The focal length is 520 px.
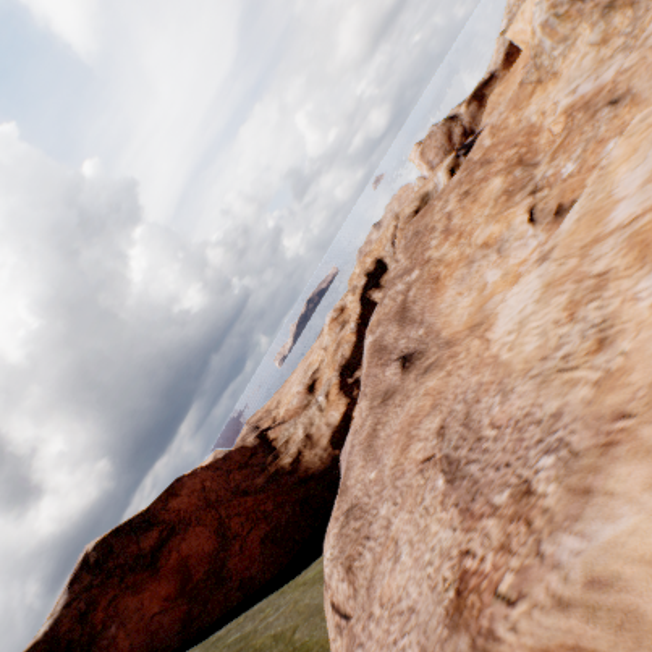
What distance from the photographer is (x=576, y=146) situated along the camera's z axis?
18.7 m

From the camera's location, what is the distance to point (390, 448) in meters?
13.3

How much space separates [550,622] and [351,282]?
4593 cm

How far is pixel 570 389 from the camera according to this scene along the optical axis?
26.2 ft

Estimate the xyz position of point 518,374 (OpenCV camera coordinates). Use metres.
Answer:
(3.30, 0.92, 9.68)

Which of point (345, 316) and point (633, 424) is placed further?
point (345, 316)

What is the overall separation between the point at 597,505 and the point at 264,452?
32.6 metres

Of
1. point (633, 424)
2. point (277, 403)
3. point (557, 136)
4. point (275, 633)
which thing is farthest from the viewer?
point (277, 403)

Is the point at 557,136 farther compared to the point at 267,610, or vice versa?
the point at 557,136

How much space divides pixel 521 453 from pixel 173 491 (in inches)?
935

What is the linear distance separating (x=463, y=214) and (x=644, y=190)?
565 inches

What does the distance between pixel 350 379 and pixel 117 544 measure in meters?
17.9

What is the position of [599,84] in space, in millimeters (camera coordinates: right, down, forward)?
(9338, -8289, 20760)

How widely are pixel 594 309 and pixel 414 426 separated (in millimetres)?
5016

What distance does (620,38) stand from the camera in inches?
866

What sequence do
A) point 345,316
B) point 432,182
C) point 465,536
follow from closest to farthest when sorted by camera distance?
point 465,536 < point 432,182 < point 345,316

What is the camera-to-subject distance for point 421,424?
1239 cm

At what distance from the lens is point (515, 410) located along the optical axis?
8848 mm

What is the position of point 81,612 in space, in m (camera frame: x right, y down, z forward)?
(-11.23, 13.22, 21.34)

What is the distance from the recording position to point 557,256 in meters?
11.2

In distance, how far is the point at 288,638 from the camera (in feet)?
42.8

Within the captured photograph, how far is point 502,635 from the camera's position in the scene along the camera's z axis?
5295 mm
